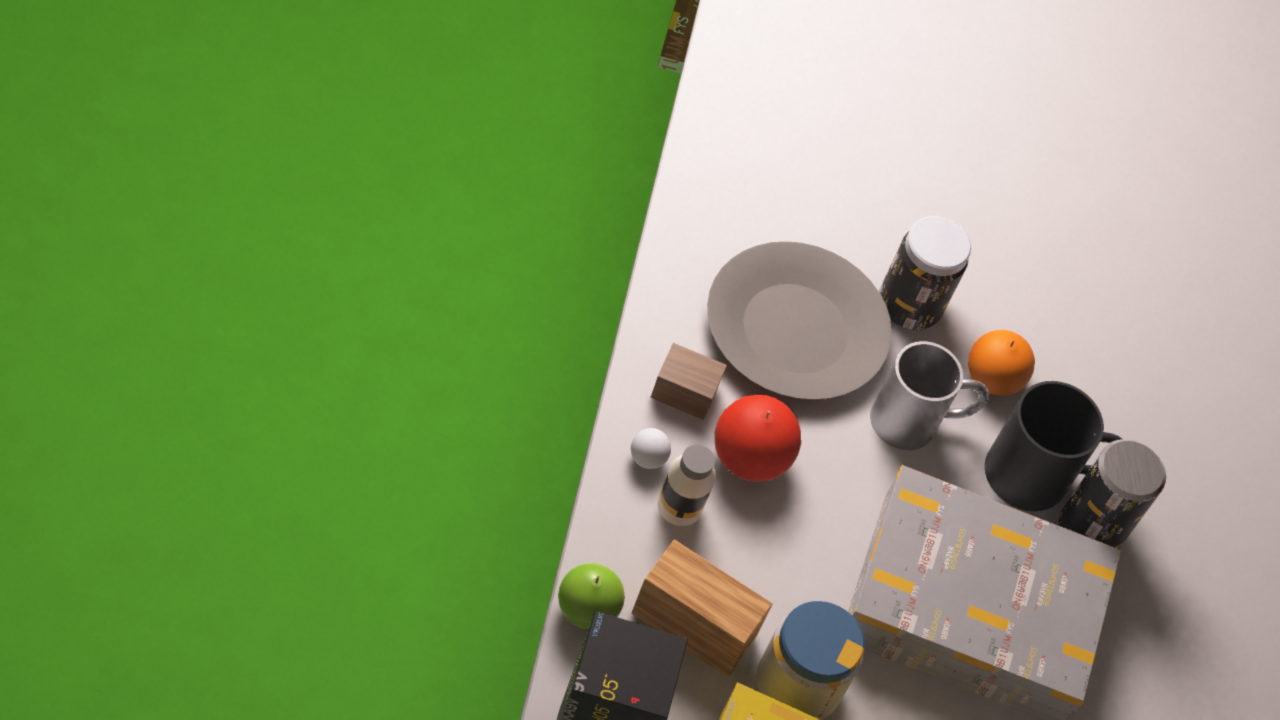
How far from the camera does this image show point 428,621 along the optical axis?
3.137 meters

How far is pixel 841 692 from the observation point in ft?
6.741

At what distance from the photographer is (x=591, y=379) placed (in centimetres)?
339.4

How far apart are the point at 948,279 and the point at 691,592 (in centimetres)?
43.9

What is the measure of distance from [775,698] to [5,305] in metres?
1.624

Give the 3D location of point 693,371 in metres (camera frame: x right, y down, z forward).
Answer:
(0.051, 0.011, 2.233)

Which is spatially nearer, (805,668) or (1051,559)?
(805,668)

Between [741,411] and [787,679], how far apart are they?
0.274 m

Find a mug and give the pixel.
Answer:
[921, 396]

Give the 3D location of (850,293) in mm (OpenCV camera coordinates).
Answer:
(212, -67, 2352)

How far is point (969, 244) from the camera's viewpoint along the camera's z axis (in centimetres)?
228.7

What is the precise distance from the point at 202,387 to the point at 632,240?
697 millimetres

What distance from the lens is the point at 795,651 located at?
2025 mm

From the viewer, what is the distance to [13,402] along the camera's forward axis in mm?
3204

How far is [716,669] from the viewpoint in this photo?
6.916ft

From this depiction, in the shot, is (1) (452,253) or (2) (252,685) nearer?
(2) (252,685)

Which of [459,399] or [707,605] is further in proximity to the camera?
[459,399]

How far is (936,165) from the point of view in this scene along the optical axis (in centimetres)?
248.0
